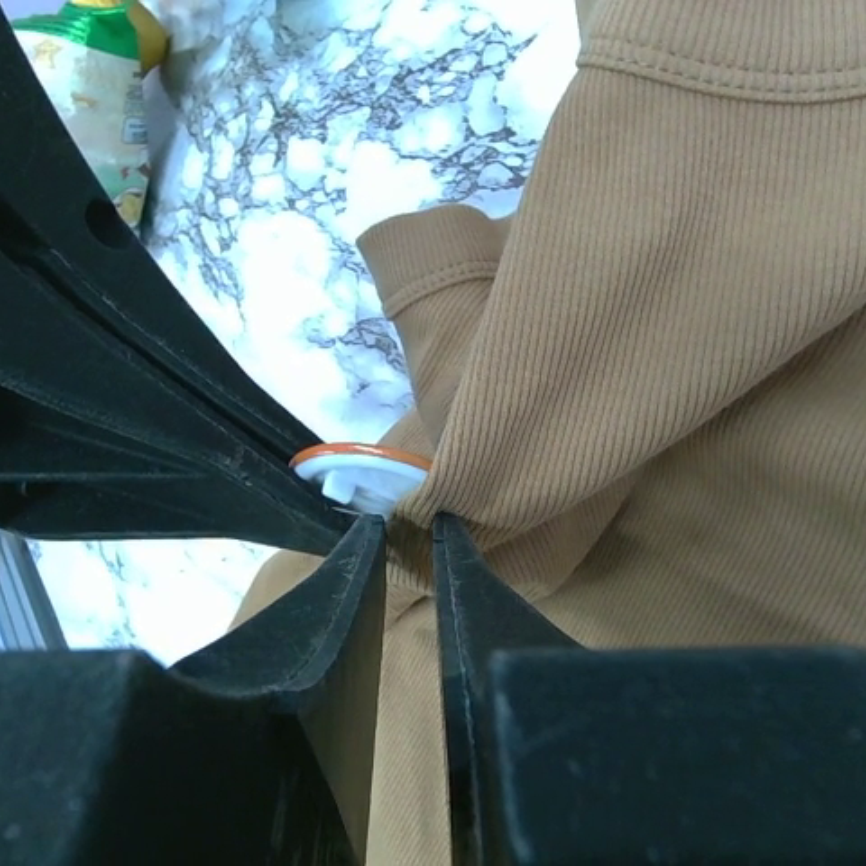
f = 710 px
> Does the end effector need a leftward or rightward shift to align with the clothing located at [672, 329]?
Right.
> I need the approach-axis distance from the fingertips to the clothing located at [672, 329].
2.6cm.
